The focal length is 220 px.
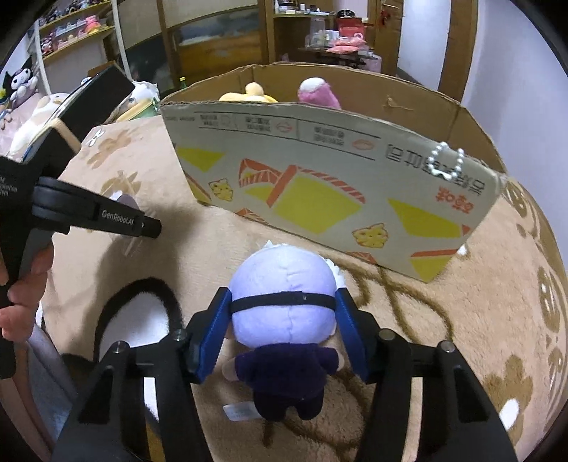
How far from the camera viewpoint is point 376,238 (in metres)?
0.141

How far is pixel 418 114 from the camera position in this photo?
169mm

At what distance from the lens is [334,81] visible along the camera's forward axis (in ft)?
0.613

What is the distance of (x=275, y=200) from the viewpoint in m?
0.160

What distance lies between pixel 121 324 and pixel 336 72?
320 millimetres

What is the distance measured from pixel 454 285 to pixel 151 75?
2091 millimetres

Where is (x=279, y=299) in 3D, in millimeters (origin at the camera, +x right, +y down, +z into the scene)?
(-2, 30, 103)

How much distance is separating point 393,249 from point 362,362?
95 mm

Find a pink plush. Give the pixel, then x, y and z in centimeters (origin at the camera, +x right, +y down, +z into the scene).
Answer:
(317, 92), at (2.8, -11.4, 14.7)

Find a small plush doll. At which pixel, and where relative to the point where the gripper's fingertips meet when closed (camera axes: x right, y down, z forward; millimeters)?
(284,316), offset (0, 2, -29)

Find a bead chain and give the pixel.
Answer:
(445, 160)

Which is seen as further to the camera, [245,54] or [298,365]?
[245,54]

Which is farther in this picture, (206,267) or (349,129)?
(206,267)

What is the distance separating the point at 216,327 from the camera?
0.282 ft

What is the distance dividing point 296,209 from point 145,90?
1.102 metres

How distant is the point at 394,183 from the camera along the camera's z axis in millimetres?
102

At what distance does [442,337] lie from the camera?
0.394 feet

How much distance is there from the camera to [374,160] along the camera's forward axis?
9.9cm

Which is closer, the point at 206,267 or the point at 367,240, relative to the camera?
the point at 367,240

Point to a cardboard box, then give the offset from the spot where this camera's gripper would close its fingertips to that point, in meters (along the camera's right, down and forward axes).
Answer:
[319,198], offset (0.023, -0.060, 0.009)

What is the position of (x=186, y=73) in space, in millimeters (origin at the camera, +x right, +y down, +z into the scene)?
(-691, -1162, 1129)

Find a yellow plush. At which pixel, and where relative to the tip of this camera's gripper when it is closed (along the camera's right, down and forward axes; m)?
(250, 92), offset (-0.030, -0.165, 0.036)
